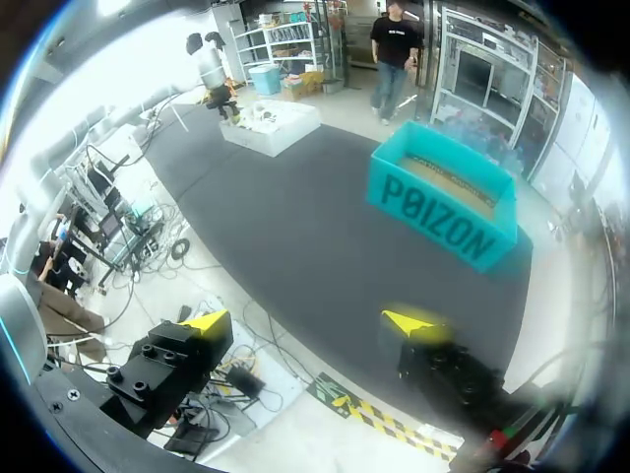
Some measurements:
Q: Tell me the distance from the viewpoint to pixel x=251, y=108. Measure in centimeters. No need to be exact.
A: 88 centimeters
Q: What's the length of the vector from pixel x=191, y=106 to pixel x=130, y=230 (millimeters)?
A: 1325 millimeters
